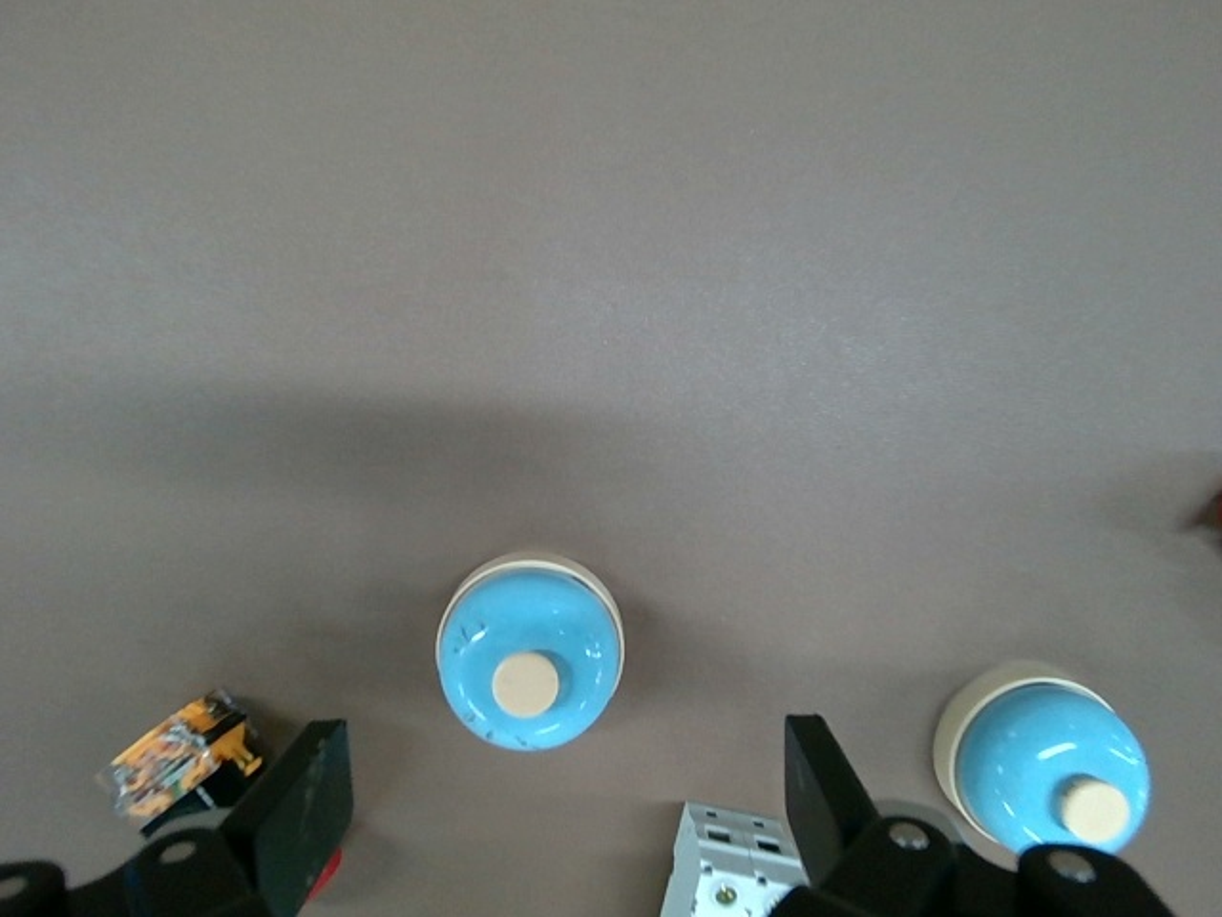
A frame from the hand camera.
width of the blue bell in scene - 60 millimetres.
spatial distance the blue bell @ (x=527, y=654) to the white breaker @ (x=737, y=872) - 96 millimetres.
